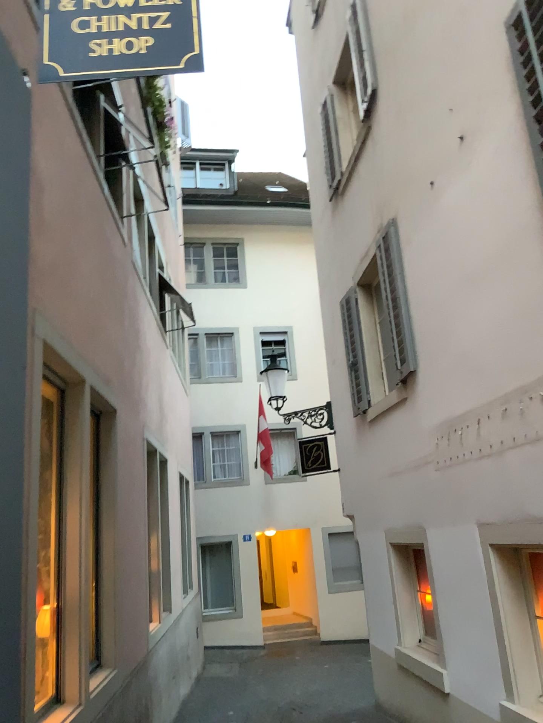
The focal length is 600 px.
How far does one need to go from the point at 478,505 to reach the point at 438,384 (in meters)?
1.04

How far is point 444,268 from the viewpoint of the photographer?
15.7 ft

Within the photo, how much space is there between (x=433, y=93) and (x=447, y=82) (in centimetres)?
30

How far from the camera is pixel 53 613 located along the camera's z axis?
150 inches

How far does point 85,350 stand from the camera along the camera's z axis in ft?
14.3

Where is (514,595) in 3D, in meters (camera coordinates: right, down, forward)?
(1.68, 1.67, 4.16)

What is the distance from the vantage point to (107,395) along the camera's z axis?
4.87 m

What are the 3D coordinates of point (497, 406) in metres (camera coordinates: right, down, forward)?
(1.51, 0.35, 4.01)

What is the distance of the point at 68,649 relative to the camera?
12.1 ft

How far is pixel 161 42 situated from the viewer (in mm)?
2645

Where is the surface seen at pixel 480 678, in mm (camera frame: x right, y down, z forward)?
(1517, 2338, 4355)

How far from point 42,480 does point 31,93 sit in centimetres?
237

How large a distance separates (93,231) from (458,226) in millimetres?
2867

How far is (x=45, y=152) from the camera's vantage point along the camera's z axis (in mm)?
3590

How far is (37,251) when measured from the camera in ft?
11.0

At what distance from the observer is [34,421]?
9.12ft
